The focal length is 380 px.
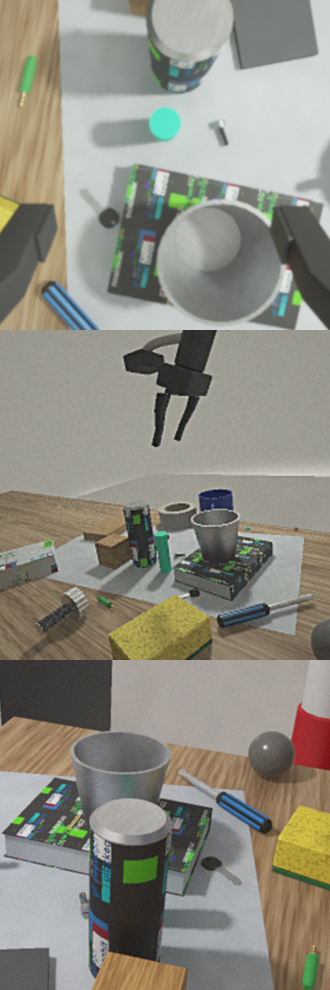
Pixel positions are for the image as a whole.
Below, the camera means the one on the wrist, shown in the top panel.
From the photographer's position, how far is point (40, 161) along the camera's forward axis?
365 millimetres

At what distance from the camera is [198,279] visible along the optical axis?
0.321 m

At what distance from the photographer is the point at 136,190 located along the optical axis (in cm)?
34.0

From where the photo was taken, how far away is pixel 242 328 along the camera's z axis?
1.218 feet

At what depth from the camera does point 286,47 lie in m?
0.354

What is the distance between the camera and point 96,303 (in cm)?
37.0

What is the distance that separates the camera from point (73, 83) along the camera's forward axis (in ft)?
1.190

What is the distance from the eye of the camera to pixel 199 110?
14.35 inches

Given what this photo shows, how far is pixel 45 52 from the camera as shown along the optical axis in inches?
14.26

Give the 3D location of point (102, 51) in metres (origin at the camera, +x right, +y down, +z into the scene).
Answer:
(-0.059, -0.107, 0.362)
